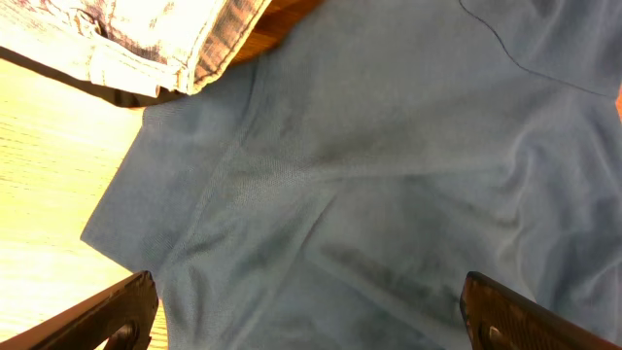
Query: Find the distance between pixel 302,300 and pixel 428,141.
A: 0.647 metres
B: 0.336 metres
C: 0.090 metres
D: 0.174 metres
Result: D
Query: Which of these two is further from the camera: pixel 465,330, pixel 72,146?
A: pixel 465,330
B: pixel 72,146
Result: A
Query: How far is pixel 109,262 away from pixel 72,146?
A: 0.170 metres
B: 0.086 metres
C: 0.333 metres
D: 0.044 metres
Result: B
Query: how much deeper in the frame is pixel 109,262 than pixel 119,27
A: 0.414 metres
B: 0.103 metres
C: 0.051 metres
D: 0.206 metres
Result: B
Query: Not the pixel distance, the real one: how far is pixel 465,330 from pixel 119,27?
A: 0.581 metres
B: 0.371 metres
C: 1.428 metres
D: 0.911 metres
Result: B
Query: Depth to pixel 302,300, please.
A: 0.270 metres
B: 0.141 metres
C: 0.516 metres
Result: A
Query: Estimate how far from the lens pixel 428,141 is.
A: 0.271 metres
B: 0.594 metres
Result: A
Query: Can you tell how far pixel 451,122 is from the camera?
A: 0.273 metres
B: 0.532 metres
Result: A
